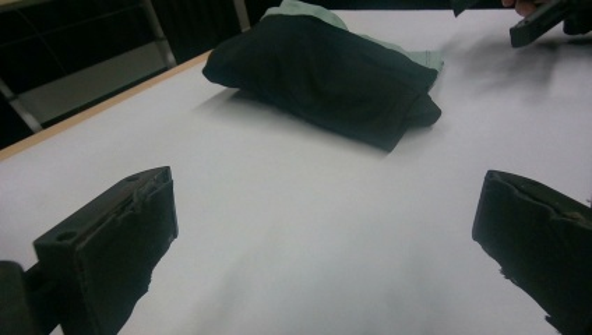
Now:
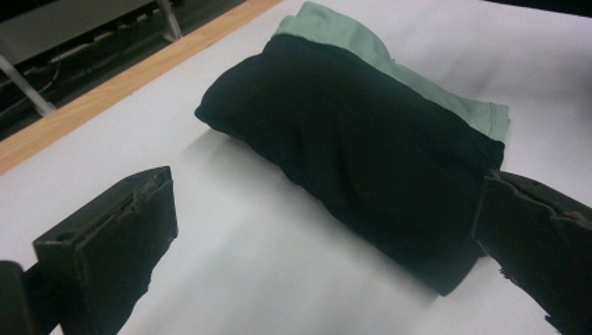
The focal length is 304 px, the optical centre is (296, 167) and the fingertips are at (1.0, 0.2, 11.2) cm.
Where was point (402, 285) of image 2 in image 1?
[361, 152]
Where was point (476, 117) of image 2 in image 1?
[415, 57]
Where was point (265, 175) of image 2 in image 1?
[260, 112]
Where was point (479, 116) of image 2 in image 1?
[417, 57]
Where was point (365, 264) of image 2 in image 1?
[333, 145]
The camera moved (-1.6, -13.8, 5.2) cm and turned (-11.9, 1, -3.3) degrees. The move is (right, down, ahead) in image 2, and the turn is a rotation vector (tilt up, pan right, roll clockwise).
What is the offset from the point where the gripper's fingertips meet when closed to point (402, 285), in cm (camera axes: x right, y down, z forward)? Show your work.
In image 1: (361, 152)
Lens distortion: small
Without the rotation = (361, 152) rotated by (11.9, -1, 3.3) degrees = (360, 91)
Shift in y = 91 - 285 = -194 px
Pixels from centre = 91 - 167 = -76 px
Depth = (focal length × move down - pixels from centre × move ahead) / shift = (304 × (-13.8) - (-76) × 5.2) / (-194) = (-4195.2 - (-395.2)) / (-194) = -3800 / (-194) = 19.6 cm
Right of the camera = (x - centre x) × depth / focal length = (402 - 296) × 19.6 / 304 = 6.8 cm
Down from the camera = (y - centre y) × depth / focal length = (285 - 167) × 19.6 / 304 = 7.6 cm
Offset = (right, down, depth) - fingertips = (6.8, 7.6, 19.6) - (1.0, 0.2, 11.2) = (5.8, 7.4, 8.4) cm
Would the fingertips close on that exact spot? no
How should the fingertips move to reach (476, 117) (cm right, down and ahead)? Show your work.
In image 1: (415, 57)
Lens distortion: small
Without the rotation = (415, 57) rotated by (11.9, -1, 3.3) degrees = (429, -12)
Shift in y = -12 - 117 = -129 px
Pixels from centre = -12 - 167 = -179 px
Depth = (focal length × move down - pixels from centre × move ahead) / shift = (304 × (-13.8) - (-179) × 5.2) / (-129) = (-4195.2 - (-930.8)) / (-129) = -3264.4 / (-129) = 25.3 cm
Right of the camera ≈ 15.2 cm
Down from the camera ≈ -4.2 cm
Offset = (right, down, depth) - fingertips = (15.2, -4.2, 25.3) - (1.0, 0.2, 11.2) = (14.2, -4.4, 14.1) cm
Would the fingertips close on that exact spot? no
